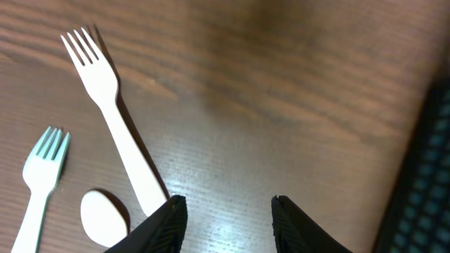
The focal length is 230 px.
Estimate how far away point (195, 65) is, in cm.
18.5
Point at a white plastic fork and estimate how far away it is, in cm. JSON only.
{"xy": [94, 69], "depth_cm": 17.9}
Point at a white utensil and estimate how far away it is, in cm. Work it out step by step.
Position in the image: (103, 222)
Edges: (85, 230), (115, 207)
Size in the image = √((115 - 85)² + (230 - 207)²) = 38 px
True size ≈ 3.5 cm
Depth = focal length × true size / size in the image = 230 × 3.5 / 38 = 21.2 cm
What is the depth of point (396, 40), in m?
0.189
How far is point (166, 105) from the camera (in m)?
0.188
